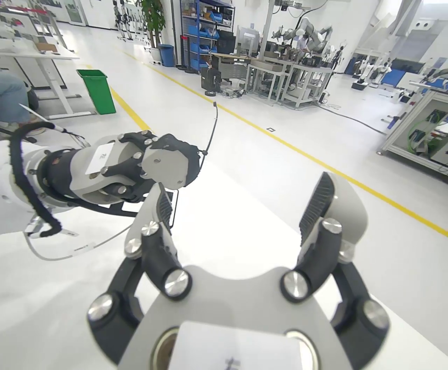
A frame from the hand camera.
Using the white label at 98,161 as the anchor, which vertical direction in the image is the green container at 95,80? Answer up or down.
up
Is the green container at 95,80 too wide for a 400 mm grip?
nope
In which horizontal direction must the white label be translated to be centred in the frame?
right
Is the white label at a larger or smaller distance from the camera than the green container at 95,80? Say farther or closer.
closer
